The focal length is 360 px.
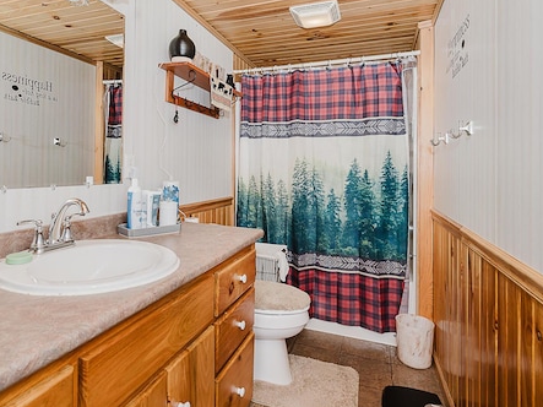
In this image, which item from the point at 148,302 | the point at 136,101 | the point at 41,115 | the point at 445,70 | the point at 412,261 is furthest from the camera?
the point at 412,261

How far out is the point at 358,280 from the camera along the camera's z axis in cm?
260

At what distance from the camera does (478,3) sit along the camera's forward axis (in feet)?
4.55

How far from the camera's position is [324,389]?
196 centimetres

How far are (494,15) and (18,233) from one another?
1.66m

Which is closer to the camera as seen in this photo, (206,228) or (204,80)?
(206,228)

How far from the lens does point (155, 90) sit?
181 centimetres

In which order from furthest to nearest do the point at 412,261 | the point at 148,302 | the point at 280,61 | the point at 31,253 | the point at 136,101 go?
the point at 280,61 > the point at 412,261 > the point at 136,101 > the point at 31,253 > the point at 148,302

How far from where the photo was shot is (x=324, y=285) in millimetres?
2654

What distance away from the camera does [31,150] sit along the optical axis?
3.82 feet

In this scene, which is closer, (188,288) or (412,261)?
(188,288)

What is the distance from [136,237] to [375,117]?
72.5 inches

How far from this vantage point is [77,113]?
1352mm

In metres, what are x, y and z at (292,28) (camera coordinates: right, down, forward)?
(0.13, -1.16, 2.43)

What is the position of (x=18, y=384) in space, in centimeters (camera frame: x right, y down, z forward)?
(-40, 28, 51)

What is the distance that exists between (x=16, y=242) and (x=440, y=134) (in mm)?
2131

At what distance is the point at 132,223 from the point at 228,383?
2.45 ft

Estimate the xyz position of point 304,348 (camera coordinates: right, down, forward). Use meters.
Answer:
(0.21, 0.98, 2.42)

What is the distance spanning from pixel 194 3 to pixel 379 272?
2077 mm

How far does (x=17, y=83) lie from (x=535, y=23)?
1.47 meters

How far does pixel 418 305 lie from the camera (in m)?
2.49

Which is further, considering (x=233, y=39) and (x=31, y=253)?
(x=233, y=39)

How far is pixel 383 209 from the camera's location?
2.54m
